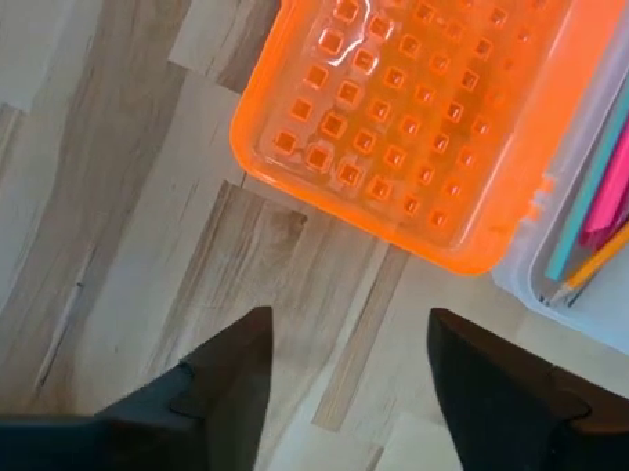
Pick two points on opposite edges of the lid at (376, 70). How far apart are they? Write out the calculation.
Physical size ≈ 14.0 cm
Edges: (272, 29), (557, 143)
Apparent size = sqrt((557 - 272)^2 + (143 - 29)^2) = 307 px
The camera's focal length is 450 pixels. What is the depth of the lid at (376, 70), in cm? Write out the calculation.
Distance = focal length * physical size / apparent size = 450 * 14.0 / 307 = 20.5 cm
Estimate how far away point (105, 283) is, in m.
0.21
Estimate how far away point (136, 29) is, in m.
0.20
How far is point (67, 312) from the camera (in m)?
0.20
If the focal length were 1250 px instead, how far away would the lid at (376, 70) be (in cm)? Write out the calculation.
Distance = focal length * physical size / apparent size = 1250 * 14.0 / 307 = 57.0 cm
